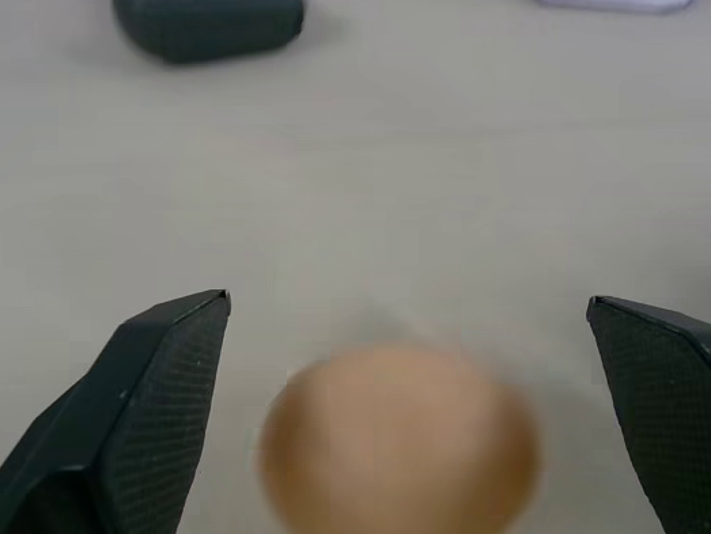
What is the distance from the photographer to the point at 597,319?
0.324 feet

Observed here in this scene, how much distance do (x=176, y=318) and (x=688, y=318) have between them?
0.252 feet

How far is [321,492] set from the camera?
0.092 m

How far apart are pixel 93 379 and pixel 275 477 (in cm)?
4.5

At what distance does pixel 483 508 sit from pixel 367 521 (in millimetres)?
20

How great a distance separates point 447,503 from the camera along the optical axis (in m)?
0.088

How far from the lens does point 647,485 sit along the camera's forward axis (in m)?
0.077

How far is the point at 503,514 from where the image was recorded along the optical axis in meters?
0.091

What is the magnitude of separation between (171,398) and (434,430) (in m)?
0.043

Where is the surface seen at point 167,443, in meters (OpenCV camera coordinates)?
(-0.025, 0.023, 0.071)

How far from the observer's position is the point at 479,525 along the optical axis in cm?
8.9

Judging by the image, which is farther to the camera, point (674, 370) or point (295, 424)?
point (295, 424)

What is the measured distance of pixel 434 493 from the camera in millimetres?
88

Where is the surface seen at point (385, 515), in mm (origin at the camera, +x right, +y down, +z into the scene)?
(5, 42, 88)

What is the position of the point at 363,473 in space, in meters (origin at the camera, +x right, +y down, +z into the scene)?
(0.001, 0.035, 0.089)

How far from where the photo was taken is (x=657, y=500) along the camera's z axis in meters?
0.075

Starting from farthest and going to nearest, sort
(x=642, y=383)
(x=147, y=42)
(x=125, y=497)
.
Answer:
(x=147, y=42) > (x=642, y=383) > (x=125, y=497)

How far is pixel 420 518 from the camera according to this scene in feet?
0.289

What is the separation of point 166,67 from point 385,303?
0.210 meters

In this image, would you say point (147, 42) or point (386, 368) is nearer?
point (386, 368)

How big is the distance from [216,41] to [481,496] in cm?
25.4

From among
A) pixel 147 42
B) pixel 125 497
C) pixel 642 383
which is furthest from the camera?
pixel 147 42
